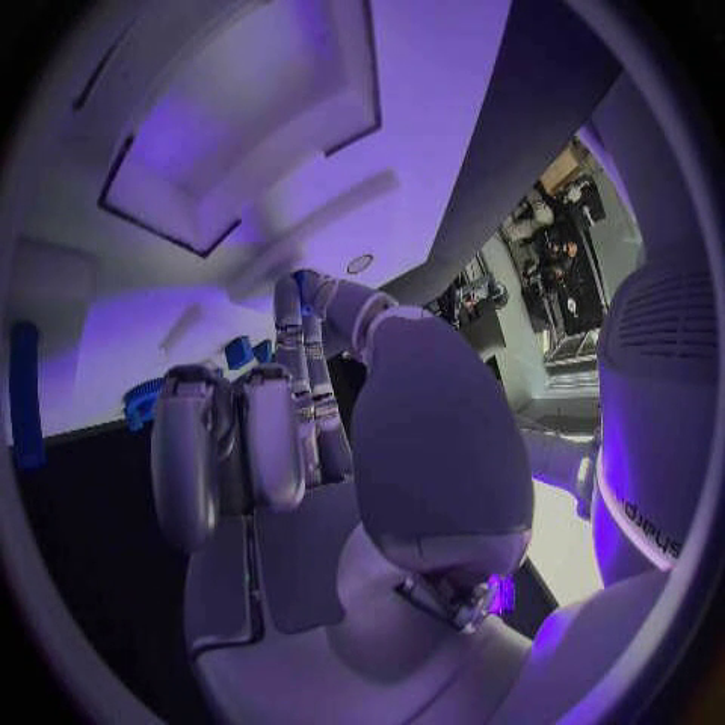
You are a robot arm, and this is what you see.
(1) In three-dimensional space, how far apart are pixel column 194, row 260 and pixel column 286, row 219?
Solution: about 45 mm
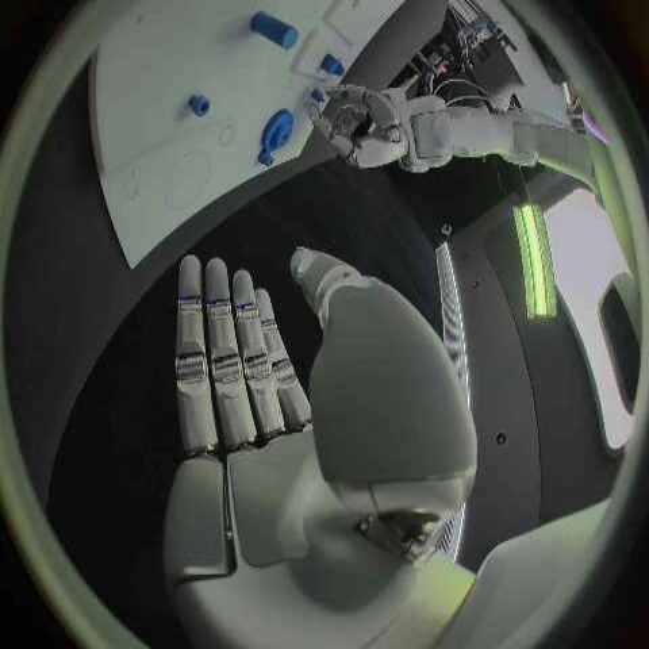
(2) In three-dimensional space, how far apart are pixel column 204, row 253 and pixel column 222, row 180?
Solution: about 109 mm
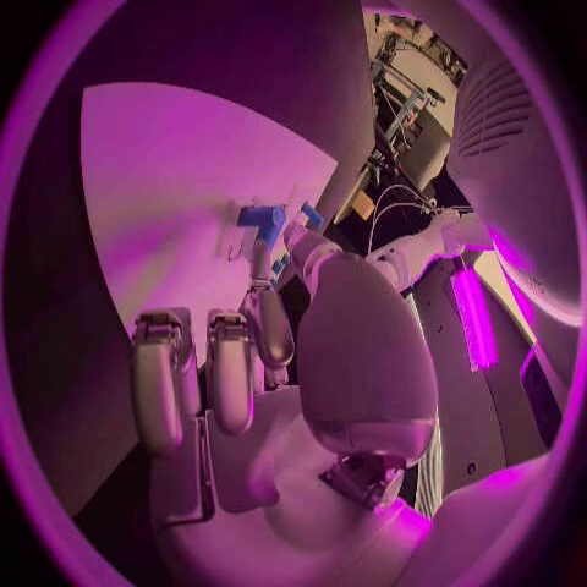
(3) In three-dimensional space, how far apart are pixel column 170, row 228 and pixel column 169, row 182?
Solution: about 28 mm
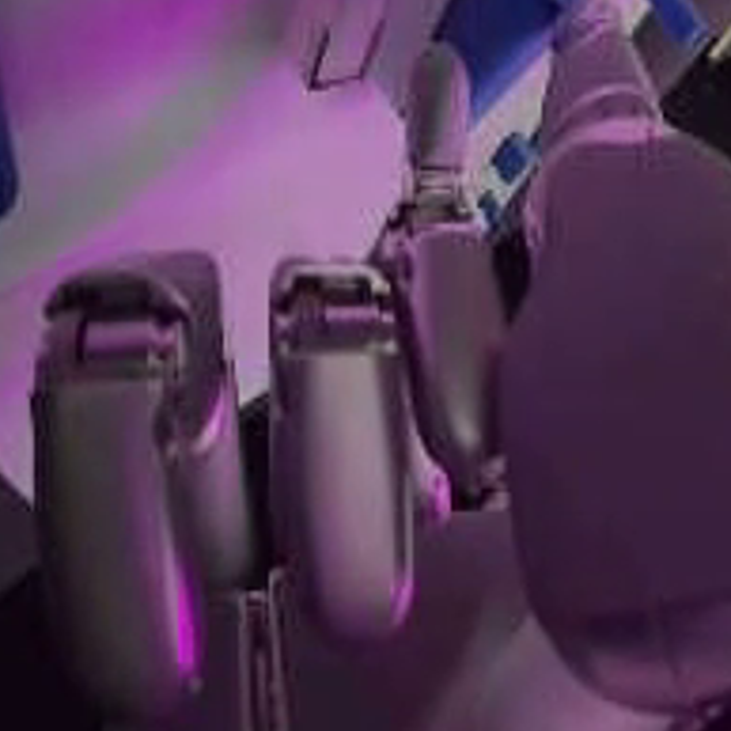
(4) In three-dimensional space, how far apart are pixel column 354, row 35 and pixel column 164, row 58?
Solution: about 48 mm
